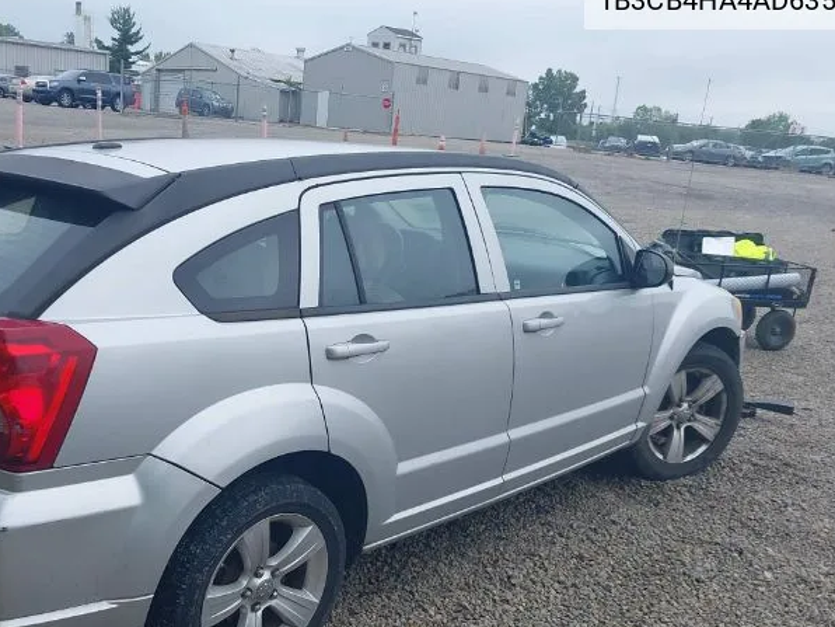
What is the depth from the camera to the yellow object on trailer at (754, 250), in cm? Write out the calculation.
Opposite edges: (733, 247), (774, 252)
True size parallel to the image plane ≈ 34.9 cm
Apparent size = √((774 - 733)² + (252 - 247)²) = 41 px
Focal length ≈ 970 px
Depth = focal length · true size / apparent size = 970 · 34.9 / 41 = 825.7 cm
